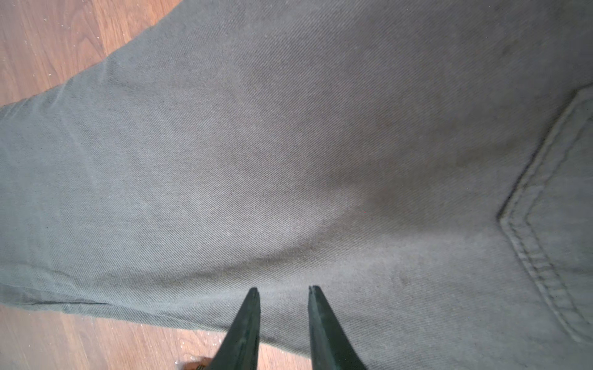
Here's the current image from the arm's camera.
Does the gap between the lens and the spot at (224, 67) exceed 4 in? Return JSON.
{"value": true}
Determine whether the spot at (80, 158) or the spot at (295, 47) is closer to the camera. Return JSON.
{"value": "spot at (295, 47)"}
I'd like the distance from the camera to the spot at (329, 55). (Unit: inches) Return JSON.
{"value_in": 5.2}
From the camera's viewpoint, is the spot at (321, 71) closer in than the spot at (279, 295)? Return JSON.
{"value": true}
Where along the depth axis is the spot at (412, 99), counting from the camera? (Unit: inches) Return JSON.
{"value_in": 4.8}
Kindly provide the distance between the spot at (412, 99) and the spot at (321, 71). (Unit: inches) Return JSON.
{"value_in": 2.3}
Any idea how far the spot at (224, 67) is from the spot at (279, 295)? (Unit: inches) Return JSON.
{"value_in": 6.6}
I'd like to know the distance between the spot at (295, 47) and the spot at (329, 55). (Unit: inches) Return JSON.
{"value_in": 0.9}
